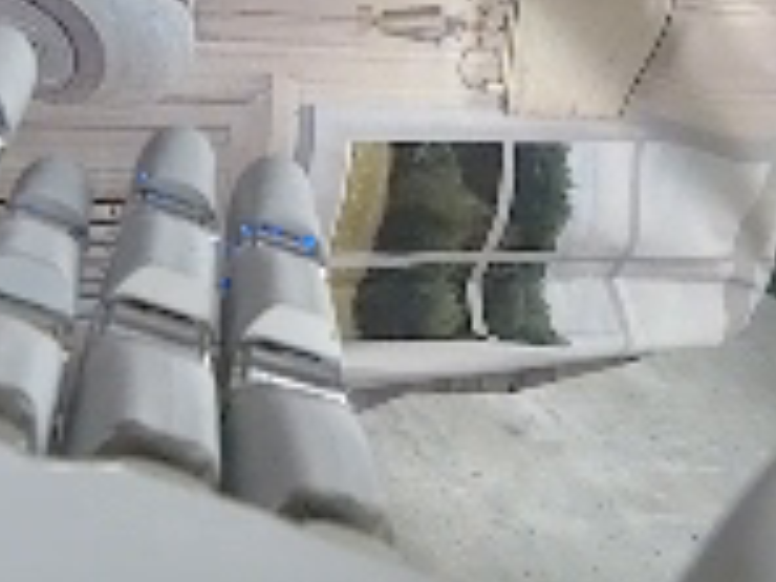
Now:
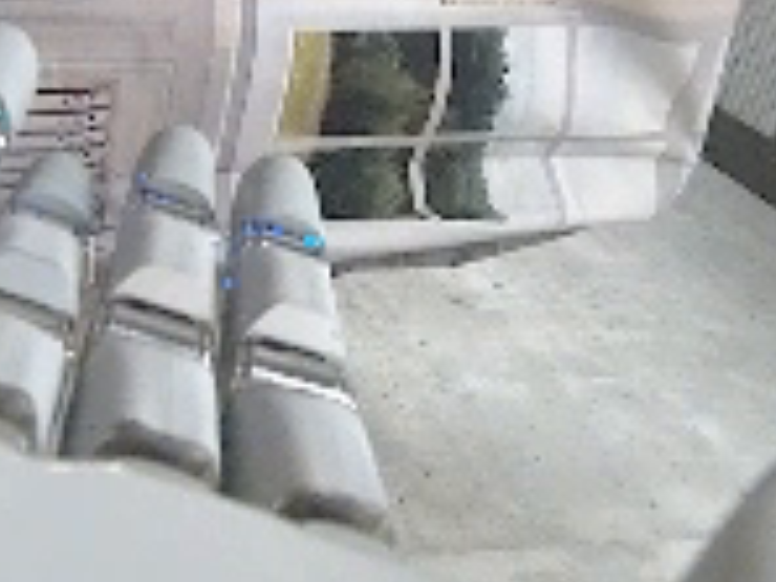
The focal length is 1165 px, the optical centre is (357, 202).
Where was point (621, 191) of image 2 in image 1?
[687, 316]
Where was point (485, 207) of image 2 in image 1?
[545, 330]
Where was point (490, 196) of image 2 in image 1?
[550, 319]
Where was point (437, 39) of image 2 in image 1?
[499, 152]
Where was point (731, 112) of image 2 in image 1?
out of view
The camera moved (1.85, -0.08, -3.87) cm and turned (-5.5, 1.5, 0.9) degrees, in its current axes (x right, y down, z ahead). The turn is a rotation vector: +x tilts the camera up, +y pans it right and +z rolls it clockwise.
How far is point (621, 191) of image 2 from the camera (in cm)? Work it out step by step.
Match in image 1: (687, 316)
Lens distortion: small, but non-square pixels can throw off triangulation
Estimated depth ≈ 101.4 cm
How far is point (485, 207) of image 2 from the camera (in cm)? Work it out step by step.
Match in image 1: (545, 330)
Lens distortion: small, but non-square pixels can throw off triangulation
Estimated depth ≈ 94.9 cm
